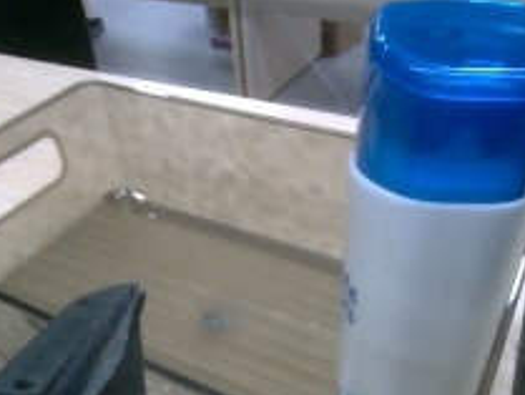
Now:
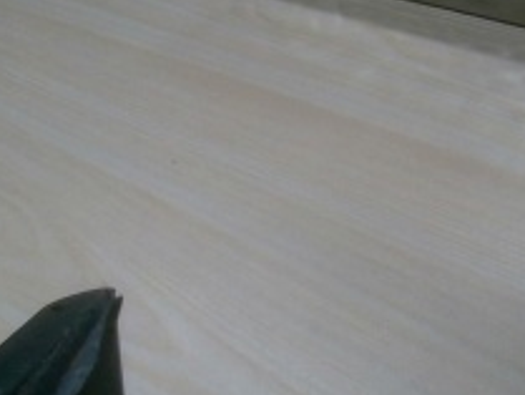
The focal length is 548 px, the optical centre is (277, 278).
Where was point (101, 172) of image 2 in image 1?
out of view
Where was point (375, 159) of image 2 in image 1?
out of view
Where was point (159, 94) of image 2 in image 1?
out of view
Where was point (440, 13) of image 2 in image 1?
out of view
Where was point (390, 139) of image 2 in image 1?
out of view
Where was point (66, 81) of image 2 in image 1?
out of view
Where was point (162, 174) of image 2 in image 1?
out of view
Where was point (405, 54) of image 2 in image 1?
out of view
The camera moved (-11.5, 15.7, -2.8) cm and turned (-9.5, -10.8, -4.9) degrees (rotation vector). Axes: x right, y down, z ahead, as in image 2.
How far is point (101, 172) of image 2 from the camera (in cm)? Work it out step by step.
Match in image 1: out of view, so can't triangulate
Estimated depth ≈ 23.4 cm
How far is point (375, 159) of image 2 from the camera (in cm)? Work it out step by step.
Match in image 1: out of view, so can't triangulate
Estimated depth ≈ 21.7 cm
